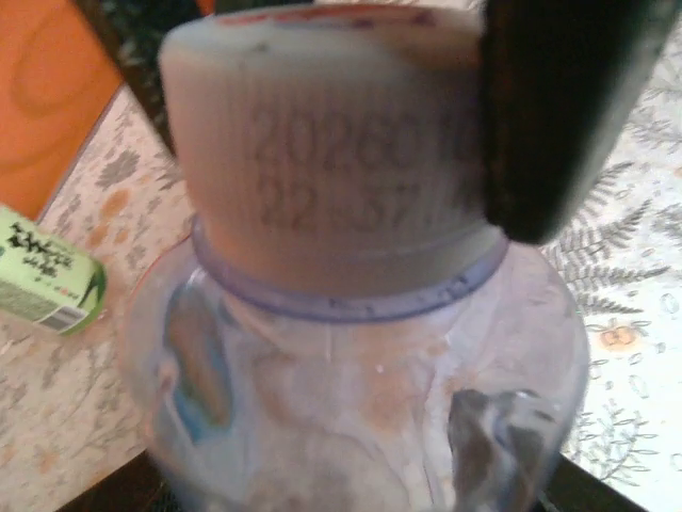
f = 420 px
In three-dimensional space, how far apart are the point at (568, 281) and the point at (57, 350)? Report lengths in m.
Answer:
0.399
Check whether the distance from the camera to the point at (39, 409) is below 0.21 meters. Answer yes or no.
Answer:
No.
Distance of the point at (74, 157) from the lens? Report lengths in m.
Answer:
0.545
